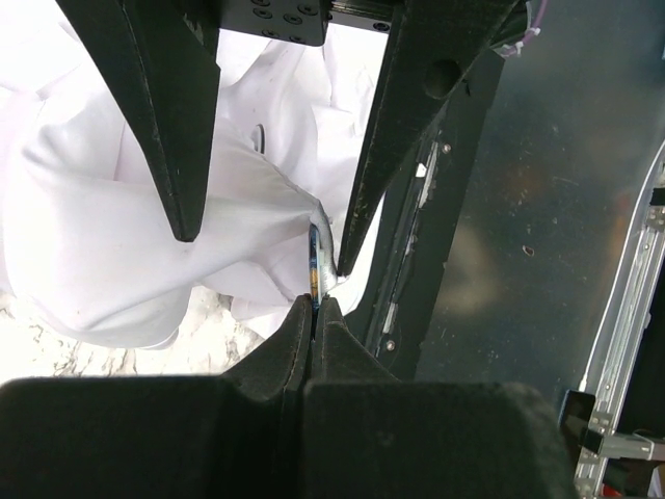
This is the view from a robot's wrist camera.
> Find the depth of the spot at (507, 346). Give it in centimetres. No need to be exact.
56 centimetres
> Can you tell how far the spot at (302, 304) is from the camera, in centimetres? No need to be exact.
13 centimetres
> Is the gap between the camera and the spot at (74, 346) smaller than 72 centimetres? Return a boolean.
true
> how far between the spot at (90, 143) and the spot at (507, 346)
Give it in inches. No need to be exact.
21 inches
